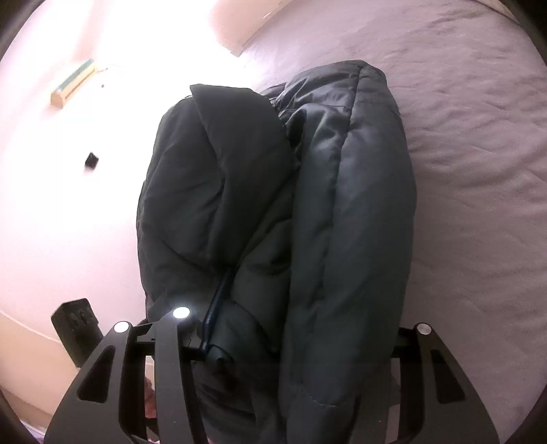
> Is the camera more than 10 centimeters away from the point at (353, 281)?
No
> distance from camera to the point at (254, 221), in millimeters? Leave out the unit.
107
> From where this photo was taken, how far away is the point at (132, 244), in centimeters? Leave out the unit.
156.9
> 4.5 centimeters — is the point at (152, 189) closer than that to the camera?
No
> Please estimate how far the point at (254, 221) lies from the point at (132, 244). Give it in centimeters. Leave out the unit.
191.8
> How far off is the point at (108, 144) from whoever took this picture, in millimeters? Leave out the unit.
1572
